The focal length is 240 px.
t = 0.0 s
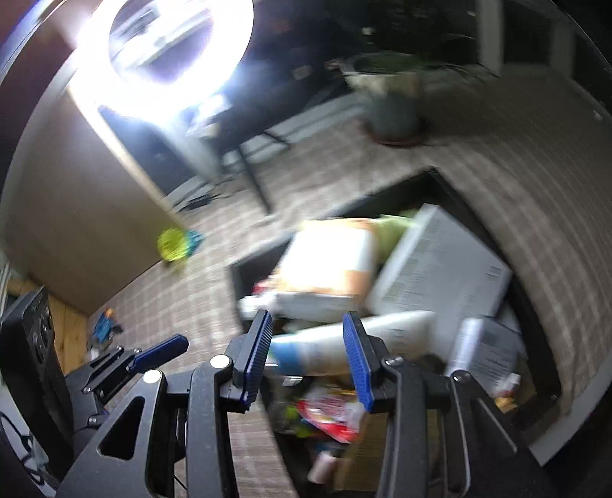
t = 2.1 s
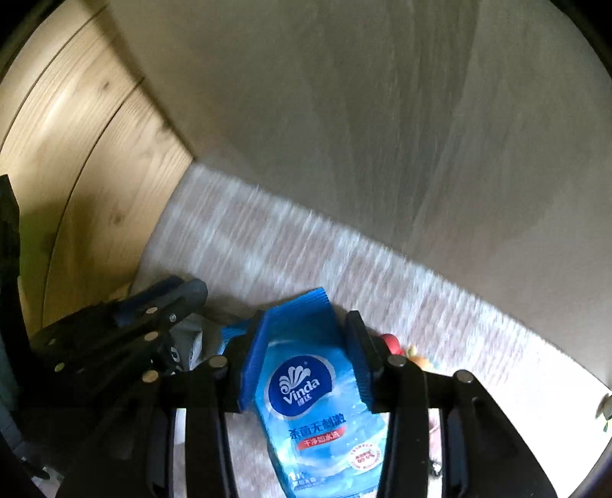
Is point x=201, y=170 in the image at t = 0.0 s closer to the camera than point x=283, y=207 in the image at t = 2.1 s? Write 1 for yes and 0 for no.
0

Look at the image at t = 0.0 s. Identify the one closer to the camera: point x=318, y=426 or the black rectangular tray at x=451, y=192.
point x=318, y=426

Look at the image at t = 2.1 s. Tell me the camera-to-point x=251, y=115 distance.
approximately 9.1 centimetres

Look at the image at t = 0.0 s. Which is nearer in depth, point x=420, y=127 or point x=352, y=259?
point x=352, y=259

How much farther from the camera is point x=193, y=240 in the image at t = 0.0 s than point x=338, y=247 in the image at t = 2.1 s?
28.2 centimetres

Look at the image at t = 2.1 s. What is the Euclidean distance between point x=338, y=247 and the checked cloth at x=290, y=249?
approximately 2.9 centimetres

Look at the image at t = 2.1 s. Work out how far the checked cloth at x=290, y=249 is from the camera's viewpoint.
approximately 14.2 centimetres

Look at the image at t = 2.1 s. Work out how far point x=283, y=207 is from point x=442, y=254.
approximately 9.8 centimetres

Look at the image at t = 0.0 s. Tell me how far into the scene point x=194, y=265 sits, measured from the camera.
approximately 40.2 centimetres

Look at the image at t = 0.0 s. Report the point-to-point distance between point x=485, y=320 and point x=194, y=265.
approximately 43.9 centimetres

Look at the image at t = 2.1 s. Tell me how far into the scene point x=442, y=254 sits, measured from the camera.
approximately 10.3 centimetres

